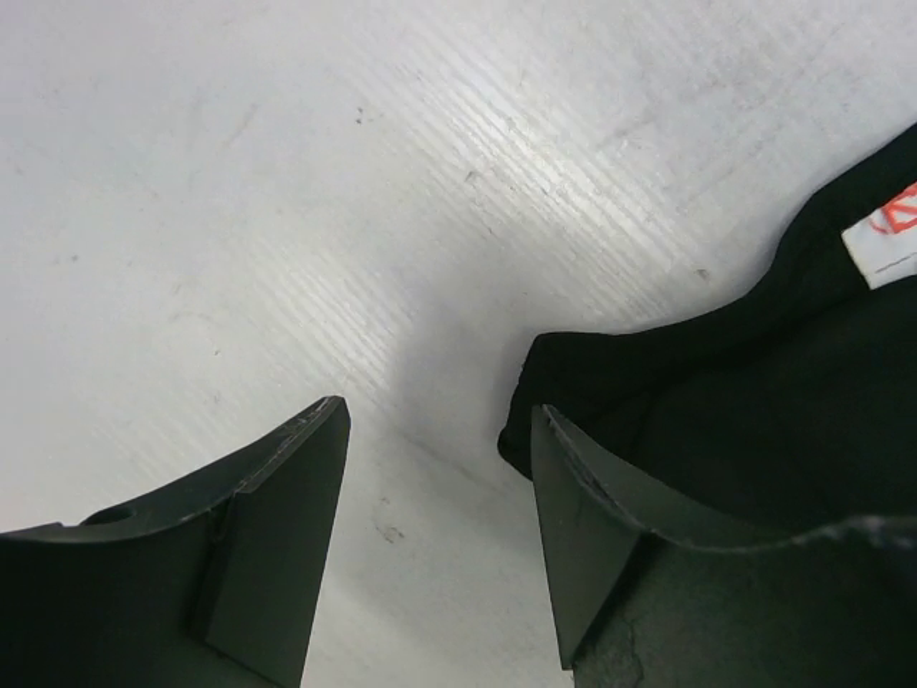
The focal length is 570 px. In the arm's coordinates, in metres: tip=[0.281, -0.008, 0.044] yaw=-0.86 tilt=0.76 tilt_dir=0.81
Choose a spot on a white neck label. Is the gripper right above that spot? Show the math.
White neck label: at (881, 237)
Where the gripper would land: (450, 391)
Gap right in the picture ≈ 0.121 m
Gap up in the picture ≈ 0.049 m
Picture right, in the arm's axes = (cos(yaw), sin(yaw)) = (cos(-0.86), sin(-0.86)) = (0.652, -0.758)
Picture up, in the arm's axes = (-sin(yaw), cos(yaw)) = (0.758, 0.652)
Move = gap right × picture right + gap up × picture up = 0.121 × (0.652, -0.758) + 0.049 × (0.758, 0.652) = (0.116, -0.060) m
Goal = tip + move = (0.281, -0.008) + (0.116, -0.060) = (0.397, -0.068) m
Distance to move = √(0.116² + (-0.060)²) = 0.131 m
Lined up (within 0.02 m)? 0.131 ≥ 0.02, so no
